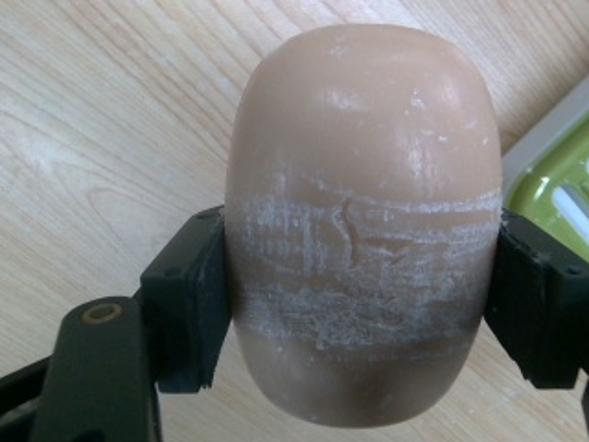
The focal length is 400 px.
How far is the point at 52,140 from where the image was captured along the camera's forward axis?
15.7 centimetres

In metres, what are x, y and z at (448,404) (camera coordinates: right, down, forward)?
(0.077, 0.091, 0.192)

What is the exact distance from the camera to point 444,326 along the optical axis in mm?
75

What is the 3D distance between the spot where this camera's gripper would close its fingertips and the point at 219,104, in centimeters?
7.9

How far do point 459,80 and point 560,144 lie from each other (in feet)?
0.34

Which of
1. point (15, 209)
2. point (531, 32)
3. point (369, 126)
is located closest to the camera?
point (369, 126)

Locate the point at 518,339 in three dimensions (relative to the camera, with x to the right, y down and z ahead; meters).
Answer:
(0.045, 0.024, 0.076)

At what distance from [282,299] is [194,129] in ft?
0.33

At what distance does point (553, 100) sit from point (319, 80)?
127 mm

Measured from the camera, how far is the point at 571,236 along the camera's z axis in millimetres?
156

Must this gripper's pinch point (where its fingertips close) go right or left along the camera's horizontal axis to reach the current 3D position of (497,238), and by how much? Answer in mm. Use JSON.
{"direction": "right", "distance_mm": 24}

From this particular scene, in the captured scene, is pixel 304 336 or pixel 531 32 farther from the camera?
pixel 531 32

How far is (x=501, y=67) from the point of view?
0.14 metres

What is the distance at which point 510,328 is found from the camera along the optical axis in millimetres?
78

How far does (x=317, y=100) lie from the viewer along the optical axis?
2.55 inches

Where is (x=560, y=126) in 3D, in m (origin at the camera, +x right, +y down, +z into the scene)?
(0.099, -0.035, 0.140)

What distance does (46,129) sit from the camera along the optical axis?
156 mm

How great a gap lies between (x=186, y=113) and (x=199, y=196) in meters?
0.03

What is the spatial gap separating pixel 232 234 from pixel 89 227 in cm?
11.2

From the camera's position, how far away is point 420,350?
0.08m

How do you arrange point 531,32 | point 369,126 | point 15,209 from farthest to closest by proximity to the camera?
point 15,209
point 531,32
point 369,126

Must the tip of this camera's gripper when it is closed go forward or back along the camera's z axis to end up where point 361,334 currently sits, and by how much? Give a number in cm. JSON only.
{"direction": "back", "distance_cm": 3.7}

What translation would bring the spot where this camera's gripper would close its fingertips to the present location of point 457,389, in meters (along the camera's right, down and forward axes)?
(0.061, 0.076, 0.078)

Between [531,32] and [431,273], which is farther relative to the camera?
[531,32]

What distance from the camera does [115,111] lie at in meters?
0.15

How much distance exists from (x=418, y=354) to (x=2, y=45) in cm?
16.8

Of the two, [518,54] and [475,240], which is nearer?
[475,240]
